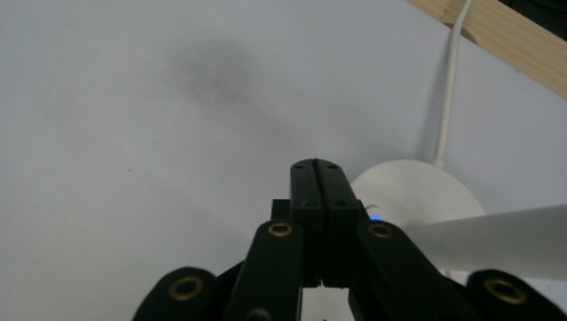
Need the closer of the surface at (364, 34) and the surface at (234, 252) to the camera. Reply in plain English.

In the depth comparison of the surface at (364, 34) and the surface at (234, 252), the closer one is the surface at (234, 252).

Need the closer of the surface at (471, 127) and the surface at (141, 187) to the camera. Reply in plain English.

In the depth comparison of the surface at (471, 127) and the surface at (141, 187), the closer one is the surface at (141, 187).

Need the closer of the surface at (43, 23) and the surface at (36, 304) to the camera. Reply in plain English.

In the depth comparison of the surface at (43, 23) and the surface at (36, 304), the closer one is the surface at (36, 304).

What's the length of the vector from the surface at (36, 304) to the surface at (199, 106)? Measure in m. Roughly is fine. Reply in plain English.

Straight-line distance, the surface at (36, 304) to the surface at (199, 106): 0.15 m.

